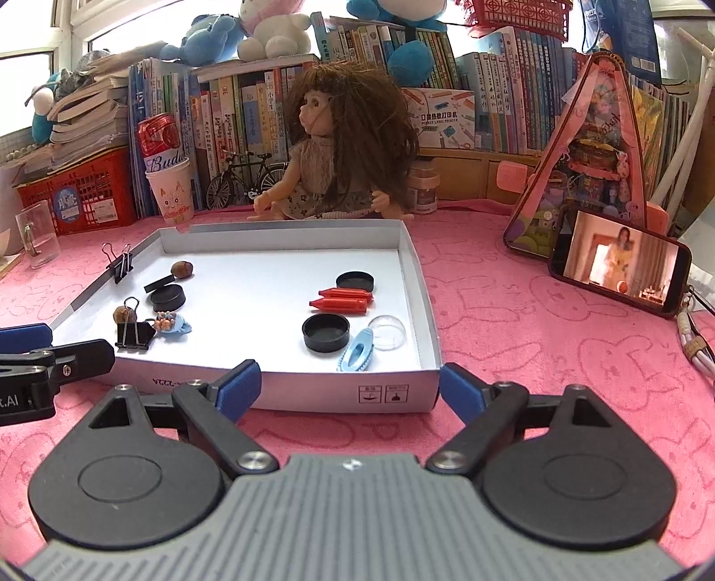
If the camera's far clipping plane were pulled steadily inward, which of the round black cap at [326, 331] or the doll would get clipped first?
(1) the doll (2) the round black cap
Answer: (1)
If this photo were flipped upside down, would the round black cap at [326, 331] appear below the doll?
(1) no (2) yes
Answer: (1)
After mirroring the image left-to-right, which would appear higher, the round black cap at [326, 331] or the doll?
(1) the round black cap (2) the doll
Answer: (2)
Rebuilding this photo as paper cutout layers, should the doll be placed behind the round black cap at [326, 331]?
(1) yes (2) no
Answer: (1)
